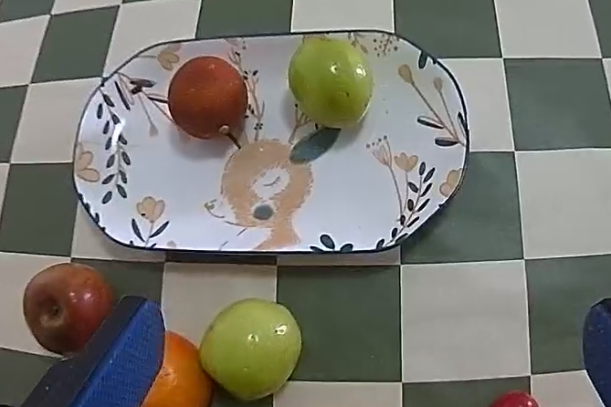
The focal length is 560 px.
1. If you pull the oval floral plate seen at <422, 185> toward the centre of the photo, on which side of it are you, right or left?
Left
2. If the red apple seen at <66, 307> were shoved sideways into the dark red fruit seen at <206, 97>, which side of the red apple seen at <66, 307> would take the hit, right or left, as the camera sees it?
Right
3. If a scanner moves across this frame left to right, which of the dark red fruit seen at <206, 97> or the green apple seen at <331, 82> gets scanned earlier?
The dark red fruit
4. In pixel coordinates where y counts downward from the top row, which of the red apple seen at <66, 307> or the dark red fruit seen at <206, 97> has the larger y value?
The red apple
